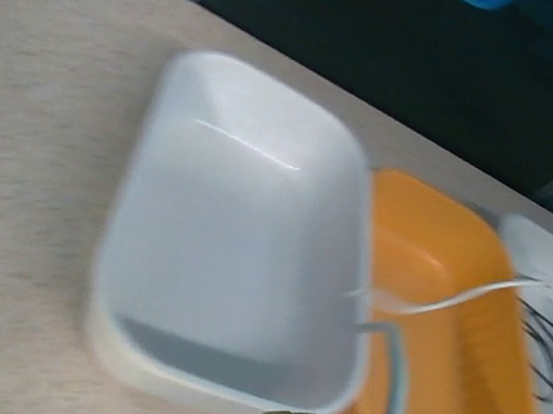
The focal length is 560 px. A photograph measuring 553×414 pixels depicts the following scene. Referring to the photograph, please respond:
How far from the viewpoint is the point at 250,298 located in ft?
1.25

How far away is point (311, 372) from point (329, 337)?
0.081 feet

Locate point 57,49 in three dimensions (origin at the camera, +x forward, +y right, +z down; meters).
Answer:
(0.406, -0.157, -0.113)

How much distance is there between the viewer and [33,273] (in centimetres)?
31.1

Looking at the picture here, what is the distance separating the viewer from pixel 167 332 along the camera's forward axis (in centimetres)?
33.3

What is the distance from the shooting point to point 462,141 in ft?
2.16

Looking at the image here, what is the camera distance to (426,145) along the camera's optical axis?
636mm

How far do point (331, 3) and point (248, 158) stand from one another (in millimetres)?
187

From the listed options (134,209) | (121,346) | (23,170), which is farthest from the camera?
(134,209)

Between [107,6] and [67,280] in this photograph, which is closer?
[67,280]

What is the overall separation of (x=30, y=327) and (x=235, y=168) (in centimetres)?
19.9

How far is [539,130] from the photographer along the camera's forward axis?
0.64 meters

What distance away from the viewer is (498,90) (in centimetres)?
59.9

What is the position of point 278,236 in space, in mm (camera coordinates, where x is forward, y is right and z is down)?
(424, 2, 23)

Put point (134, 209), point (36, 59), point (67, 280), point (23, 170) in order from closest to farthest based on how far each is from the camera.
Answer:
1. point (67, 280)
2. point (23, 170)
3. point (134, 209)
4. point (36, 59)

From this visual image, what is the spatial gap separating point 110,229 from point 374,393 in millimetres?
231

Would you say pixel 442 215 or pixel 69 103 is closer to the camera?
pixel 69 103

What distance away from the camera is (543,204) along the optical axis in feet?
2.42

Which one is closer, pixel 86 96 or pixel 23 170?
pixel 23 170

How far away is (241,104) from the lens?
0.43m

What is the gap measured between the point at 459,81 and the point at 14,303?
1.588ft

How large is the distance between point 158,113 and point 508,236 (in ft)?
1.23

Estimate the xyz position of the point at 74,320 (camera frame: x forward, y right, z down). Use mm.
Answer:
(310, -113, 64)
